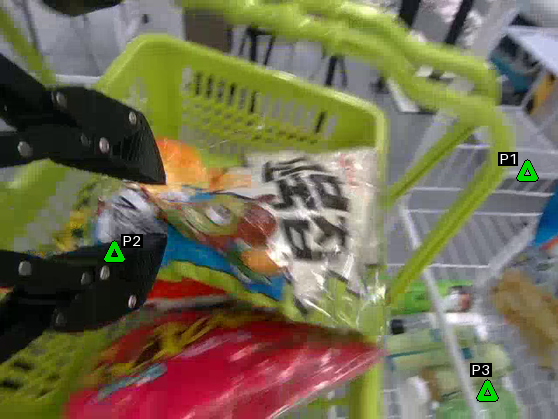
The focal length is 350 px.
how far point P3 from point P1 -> 129.9 centimeters
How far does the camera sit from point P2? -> 14.2 centimeters
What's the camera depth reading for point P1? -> 149.5 centimeters
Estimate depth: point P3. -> 53.7 centimeters
